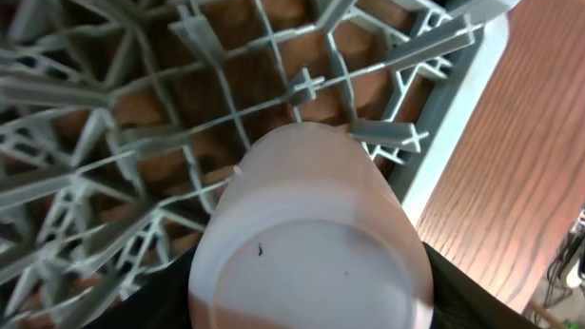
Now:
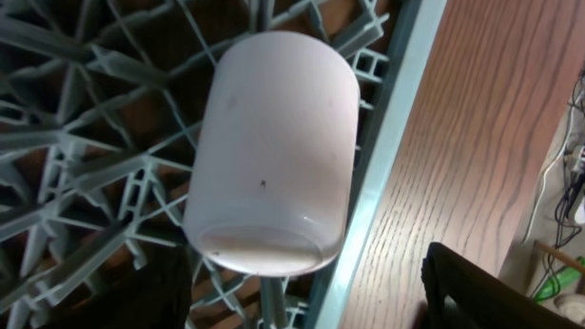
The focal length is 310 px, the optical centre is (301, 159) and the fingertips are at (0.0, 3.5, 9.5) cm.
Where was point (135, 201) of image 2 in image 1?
[137, 251]
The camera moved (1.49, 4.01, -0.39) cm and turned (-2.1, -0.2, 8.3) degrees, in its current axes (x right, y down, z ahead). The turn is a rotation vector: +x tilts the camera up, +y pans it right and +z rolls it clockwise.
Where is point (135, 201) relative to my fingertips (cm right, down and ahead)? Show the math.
Same point in image 1: (137, 251)
Lens distortion: small
Without the rotation = (137, 251) rotated by (2.1, 0.2, -8.3) degrees = (154, 261)
Disparity in y = 261 - 201 = 60 px
Pixels from centre = 261 - 159 = 102 px
Depth = (focal length × move down - pixels from centre × move ahead) / disparity = (310 × 4.01 - 102 × (-0.39)) / 60 = (1243.1 - (-39.78)) / 60 = 1282.88 / 60 = 21.4 cm
Right of the camera = (x - centre x) × depth / focal length = (135 - 301) × 21.4 / 310 = -11.5 cm
Down from the camera = (y - centre y) × depth / focal length = (201 - 159) × 21.4 / 310 = 2.9 cm
Offset = (right, down, depth) - fingertips = (-11.5, 2.9, 21.4) - (0.0, 3.5, 9.5) = (-11.5, -0.6, 11.9) cm
Between the fingers? no
